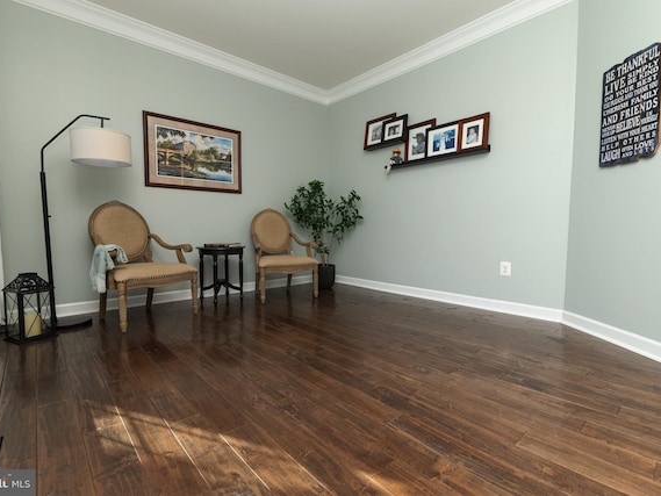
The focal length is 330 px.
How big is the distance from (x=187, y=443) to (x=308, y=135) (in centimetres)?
389

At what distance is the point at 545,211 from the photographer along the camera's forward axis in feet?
8.79

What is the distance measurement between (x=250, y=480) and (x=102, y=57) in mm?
3445

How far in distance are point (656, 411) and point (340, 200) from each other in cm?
351

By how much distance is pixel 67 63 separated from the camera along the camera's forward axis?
2683 mm

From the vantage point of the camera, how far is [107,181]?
2892mm

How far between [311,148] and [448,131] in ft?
6.01

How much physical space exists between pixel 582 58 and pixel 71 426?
3660 mm

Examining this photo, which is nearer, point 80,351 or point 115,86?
point 80,351

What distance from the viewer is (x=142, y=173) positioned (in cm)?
308

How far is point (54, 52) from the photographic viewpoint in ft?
8.58

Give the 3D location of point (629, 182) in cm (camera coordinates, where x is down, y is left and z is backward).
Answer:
(-41, -186, -211)

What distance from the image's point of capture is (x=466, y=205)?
10.4 feet

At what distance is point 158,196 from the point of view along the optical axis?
10.4ft

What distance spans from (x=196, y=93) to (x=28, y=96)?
1352 millimetres

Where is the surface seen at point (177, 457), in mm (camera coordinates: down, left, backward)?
(659, 484, -1045)

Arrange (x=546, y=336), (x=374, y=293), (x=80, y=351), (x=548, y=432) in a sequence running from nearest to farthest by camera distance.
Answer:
(x=548, y=432) → (x=80, y=351) → (x=546, y=336) → (x=374, y=293)

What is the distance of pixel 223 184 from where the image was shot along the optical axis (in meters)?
3.60

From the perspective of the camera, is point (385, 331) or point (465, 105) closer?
point (385, 331)

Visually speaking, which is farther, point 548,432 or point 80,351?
point 80,351

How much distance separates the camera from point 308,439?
1150 millimetres

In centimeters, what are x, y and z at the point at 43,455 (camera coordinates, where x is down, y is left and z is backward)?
(65, 90, -103)

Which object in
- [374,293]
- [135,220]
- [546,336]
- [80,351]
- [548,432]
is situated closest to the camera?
[548,432]
